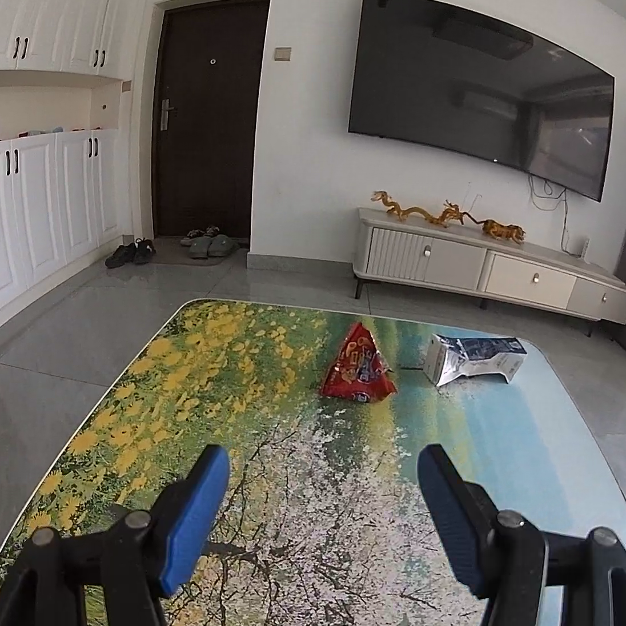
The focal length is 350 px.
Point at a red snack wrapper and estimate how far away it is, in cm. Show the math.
Position in the image: (356, 375)
Opposite edges: (337, 356), (395, 386)
Apparent size = √((395 − 337)² + (386 − 356)²) = 65 px
Real size ≈ 6.6 cm
Distance = focal length × real size / apparent size = 350 × 6.6 / 65 = 35.5 cm
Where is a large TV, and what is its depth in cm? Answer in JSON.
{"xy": [444, 76], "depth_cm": 124.9}
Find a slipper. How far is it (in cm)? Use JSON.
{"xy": [222, 246], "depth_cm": 206.8}
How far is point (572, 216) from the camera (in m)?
1.61
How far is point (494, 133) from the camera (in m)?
1.39
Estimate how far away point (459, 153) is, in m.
1.52
